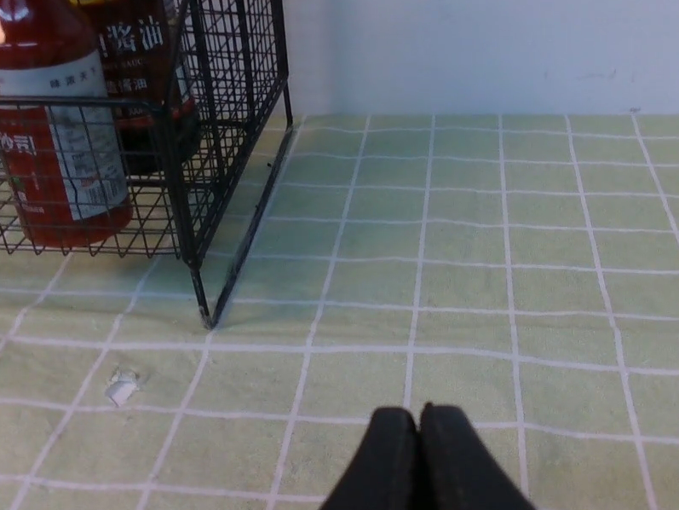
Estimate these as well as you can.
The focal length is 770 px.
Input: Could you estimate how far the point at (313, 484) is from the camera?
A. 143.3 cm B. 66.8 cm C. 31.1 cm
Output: C
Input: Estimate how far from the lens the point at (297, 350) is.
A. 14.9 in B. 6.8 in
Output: A
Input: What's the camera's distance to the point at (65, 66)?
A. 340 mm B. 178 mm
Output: A
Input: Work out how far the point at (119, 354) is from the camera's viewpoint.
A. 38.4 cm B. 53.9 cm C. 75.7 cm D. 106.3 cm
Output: A
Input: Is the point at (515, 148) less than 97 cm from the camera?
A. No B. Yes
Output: B
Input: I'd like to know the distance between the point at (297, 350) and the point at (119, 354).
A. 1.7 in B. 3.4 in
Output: B
